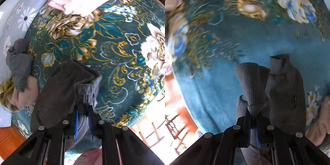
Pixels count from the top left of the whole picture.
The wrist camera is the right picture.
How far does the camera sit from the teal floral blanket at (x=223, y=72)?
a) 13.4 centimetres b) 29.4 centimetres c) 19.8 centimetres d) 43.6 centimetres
b
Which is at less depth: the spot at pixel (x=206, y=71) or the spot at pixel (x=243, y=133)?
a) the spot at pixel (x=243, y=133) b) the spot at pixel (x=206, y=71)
a
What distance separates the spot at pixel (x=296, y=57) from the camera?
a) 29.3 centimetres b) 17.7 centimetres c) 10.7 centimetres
a
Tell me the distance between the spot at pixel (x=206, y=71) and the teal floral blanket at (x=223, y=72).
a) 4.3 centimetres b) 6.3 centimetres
b
